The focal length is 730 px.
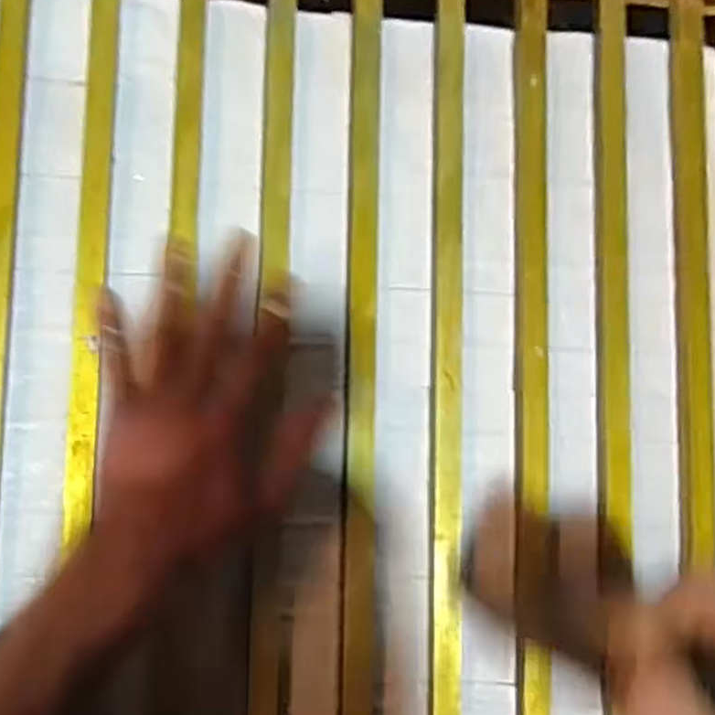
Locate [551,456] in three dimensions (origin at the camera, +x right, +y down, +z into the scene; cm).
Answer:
(11.1, 6.2, 45.9)

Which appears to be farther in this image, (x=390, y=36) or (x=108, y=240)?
(x=390, y=36)

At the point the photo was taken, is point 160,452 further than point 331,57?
No

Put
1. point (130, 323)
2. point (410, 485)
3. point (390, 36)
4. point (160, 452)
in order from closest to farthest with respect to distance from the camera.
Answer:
point (160, 452) → point (130, 323) → point (410, 485) → point (390, 36)

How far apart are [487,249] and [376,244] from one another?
0.242 feet

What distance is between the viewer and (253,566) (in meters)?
0.39

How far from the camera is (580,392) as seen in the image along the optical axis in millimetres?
473

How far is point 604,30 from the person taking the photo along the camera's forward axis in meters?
0.52

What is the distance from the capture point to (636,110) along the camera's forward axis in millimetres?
532

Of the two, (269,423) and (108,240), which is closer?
(269,423)

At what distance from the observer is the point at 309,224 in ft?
1.46

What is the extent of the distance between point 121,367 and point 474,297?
0.22m

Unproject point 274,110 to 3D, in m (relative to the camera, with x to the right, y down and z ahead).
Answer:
(-0.053, -0.143, 0.453)

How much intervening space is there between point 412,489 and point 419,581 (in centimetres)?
5.3

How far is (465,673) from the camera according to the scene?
1.369 ft

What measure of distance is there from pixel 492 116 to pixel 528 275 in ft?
0.34

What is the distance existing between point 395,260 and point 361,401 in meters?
0.09

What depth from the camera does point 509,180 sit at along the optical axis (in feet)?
1.60

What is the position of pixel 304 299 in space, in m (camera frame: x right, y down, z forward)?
(-0.033, -0.031, 0.430)

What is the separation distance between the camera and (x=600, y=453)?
46.4 cm

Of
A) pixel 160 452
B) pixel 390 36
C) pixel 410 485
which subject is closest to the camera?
pixel 160 452

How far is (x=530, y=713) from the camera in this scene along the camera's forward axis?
0.42 meters

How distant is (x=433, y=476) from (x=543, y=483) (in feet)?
0.21
